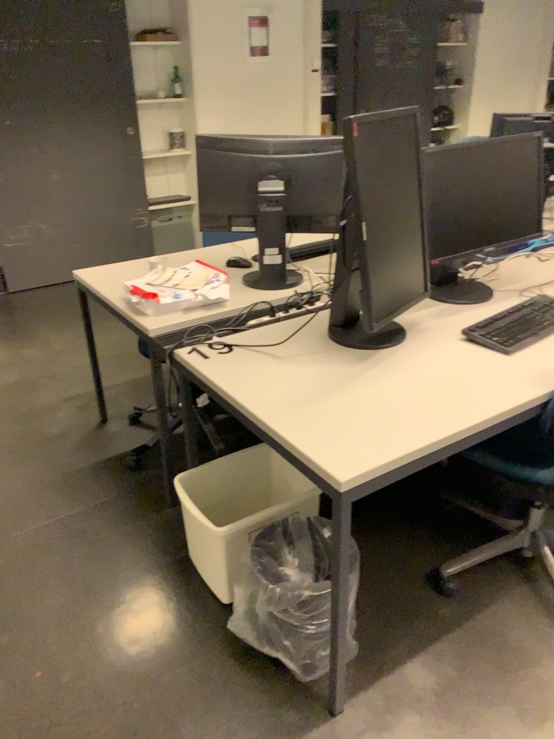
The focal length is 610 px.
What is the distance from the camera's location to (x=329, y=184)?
2.31 metres

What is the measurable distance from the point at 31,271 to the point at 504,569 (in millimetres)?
3895

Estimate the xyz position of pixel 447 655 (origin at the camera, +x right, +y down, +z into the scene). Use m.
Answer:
(0.48, 0.82, 1.70)

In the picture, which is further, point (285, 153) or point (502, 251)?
point (502, 251)

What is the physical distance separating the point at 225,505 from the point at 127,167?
3657 millimetres

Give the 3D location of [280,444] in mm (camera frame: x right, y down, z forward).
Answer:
(9, 187, 1376)

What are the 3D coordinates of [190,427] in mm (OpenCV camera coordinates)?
(-317, 244, 2270)

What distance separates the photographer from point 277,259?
245cm

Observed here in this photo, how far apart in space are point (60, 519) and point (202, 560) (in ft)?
2.27

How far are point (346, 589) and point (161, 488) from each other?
39.6 inches

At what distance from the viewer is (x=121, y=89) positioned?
15.0 ft

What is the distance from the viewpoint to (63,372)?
3.35 metres

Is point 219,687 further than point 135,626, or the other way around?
point 135,626

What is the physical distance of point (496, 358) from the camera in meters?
1.74

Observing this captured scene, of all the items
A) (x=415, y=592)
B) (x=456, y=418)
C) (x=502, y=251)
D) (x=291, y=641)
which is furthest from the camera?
(x=502, y=251)

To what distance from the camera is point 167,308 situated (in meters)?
2.09

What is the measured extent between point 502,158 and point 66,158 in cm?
341

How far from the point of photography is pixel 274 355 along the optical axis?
70.5 inches

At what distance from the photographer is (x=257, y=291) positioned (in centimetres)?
230

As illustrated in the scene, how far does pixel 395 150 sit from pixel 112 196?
141 inches

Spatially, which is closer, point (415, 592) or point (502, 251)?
point (415, 592)

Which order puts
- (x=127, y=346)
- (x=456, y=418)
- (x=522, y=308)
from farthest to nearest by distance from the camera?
(x=127, y=346) → (x=522, y=308) → (x=456, y=418)

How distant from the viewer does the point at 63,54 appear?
423cm
